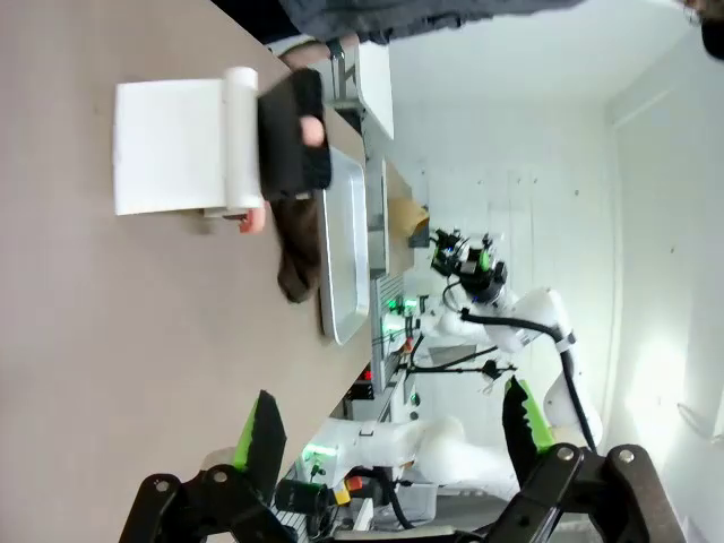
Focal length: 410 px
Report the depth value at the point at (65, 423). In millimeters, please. 205 mm.
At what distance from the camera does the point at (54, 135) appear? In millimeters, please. 195 mm.
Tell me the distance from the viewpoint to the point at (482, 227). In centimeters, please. 381.1 cm.
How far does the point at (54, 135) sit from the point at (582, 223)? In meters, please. 3.989 m.
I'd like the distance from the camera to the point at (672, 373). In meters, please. 2.320 m.
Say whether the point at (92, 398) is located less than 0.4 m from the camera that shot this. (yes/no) Yes.
